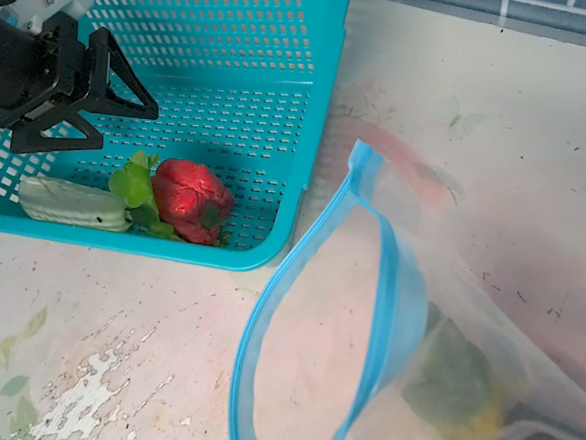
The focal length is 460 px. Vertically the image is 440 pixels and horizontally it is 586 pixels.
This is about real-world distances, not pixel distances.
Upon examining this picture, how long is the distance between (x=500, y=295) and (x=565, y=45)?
251mm

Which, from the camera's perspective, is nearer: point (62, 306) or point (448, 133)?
point (448, 133)

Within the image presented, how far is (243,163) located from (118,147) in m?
0.152

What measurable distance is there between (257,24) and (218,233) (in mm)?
193

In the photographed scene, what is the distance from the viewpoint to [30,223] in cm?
39.3

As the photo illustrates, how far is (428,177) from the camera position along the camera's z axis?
415 mm

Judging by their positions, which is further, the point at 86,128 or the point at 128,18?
the point at 128,18

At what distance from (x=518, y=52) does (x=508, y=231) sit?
0.603 ft

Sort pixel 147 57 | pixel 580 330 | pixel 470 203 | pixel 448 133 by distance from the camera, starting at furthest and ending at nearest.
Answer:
pixel 147 57, pixel 448 133, pixel 470 203, pixel 580 330

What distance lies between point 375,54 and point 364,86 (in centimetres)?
4.2

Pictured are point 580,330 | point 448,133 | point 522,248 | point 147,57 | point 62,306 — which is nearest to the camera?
point 580,330

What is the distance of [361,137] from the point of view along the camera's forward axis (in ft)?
1.482

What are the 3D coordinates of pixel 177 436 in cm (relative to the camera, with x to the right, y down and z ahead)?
(-9.1, 16.4, 38.4)

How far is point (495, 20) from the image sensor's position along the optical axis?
0.470 m

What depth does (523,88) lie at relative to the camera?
42.5 centimetres

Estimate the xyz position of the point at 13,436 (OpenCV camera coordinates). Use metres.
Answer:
(-0.241, 0.175, 0.424)

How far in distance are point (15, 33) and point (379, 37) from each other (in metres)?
0.337

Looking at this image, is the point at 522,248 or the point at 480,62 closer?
the point at 522,248

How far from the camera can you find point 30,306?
1.556 ft

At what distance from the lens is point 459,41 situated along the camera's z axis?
0.467 metres

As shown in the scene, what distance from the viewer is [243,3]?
43.5 cm

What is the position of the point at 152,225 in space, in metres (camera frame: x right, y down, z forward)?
(-0.119, 0.004, 0.410)

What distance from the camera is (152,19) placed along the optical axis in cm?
47.4
